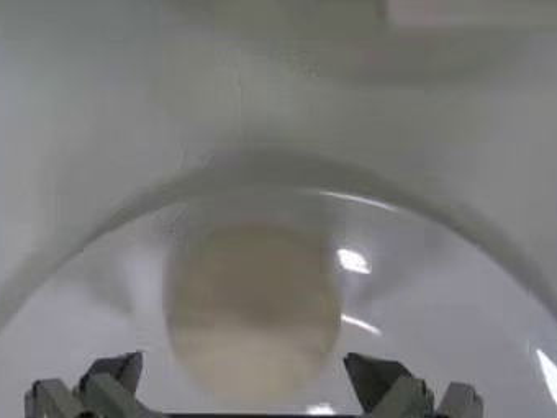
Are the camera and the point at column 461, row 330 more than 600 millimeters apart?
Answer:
No
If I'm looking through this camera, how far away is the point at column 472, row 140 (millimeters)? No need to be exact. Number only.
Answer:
299
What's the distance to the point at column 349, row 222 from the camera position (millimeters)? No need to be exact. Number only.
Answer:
265
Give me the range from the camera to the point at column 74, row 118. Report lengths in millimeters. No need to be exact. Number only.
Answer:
271
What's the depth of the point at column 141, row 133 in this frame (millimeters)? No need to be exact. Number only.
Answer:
275
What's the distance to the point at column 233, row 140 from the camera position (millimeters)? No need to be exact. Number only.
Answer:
281
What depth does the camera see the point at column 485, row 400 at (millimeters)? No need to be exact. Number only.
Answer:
273
